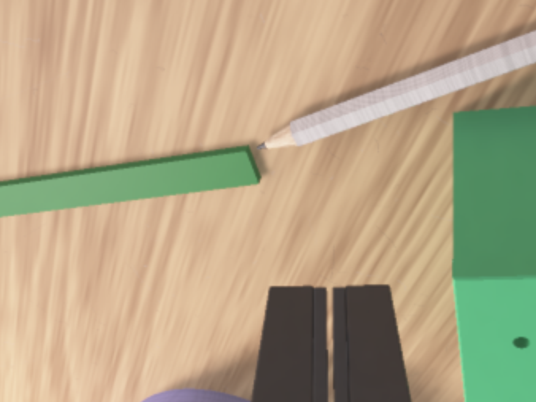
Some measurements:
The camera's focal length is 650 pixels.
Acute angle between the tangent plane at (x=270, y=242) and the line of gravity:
90 degrees
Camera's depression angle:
49 degrees
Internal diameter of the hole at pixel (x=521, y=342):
0.4 cm
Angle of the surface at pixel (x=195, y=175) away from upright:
90 degrees
